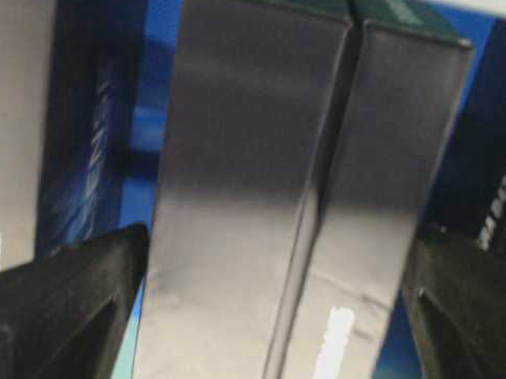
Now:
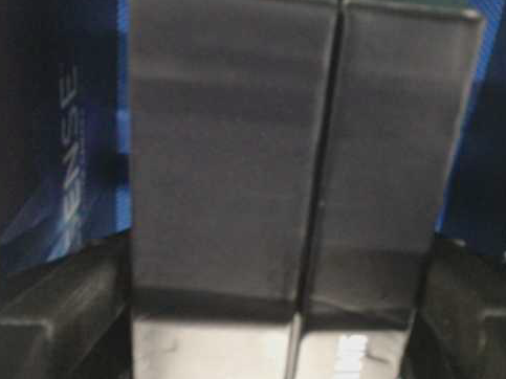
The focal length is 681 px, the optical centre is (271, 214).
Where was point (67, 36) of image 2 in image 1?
[108, 33]
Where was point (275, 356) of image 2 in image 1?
[269, 321]
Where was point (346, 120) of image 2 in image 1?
[350, 120]
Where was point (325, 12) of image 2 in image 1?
[339, 27]
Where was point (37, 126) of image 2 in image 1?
[79, 106]
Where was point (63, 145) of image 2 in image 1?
[93, 128]
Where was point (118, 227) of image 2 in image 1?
[122, 215]
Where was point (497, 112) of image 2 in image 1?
[472, 137]
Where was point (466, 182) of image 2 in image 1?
[441, 198]
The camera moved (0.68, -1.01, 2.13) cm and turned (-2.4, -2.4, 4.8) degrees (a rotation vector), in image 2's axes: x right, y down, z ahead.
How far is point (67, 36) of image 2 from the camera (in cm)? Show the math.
Match in image 1: (108, 33)
Lens distortion: small
With the camera's turn undone = (108, 33) rotated by (2.4, 2.4, -4.8) degrees = (120, 17)
Disparity in x = 120 - 67 = 53 px
Pixels from centre = 120 - 271 = -151 px
Depth = (focal length * move right - pixels from centre * move ahead) / disparity = (681 * 0.68 - (-151) * 2.13) / 53 = (463.08 - (-321.63)) / 53 = 784.71 / 53 = 14.8 cm
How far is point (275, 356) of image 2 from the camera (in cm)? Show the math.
Match in image 1: (269, 321)
Lens distortion: small
With the camera's turn undone = (269, 321) rotated by (2.4, 2.4, -4.8) degrees = (305, 291)
Disparity in y = 291 - 356 = -65 px
Pixels from centre = 291 - 214 = 77 px
Depth = (focal length * move down - pixels from centre * move ahead) / disparity = (681 * (-1.01) - 77 * 2.13) / (-65) = (-687.81 - 164.01) / (-65) = -851.82 / (-65) = 13.1 cm
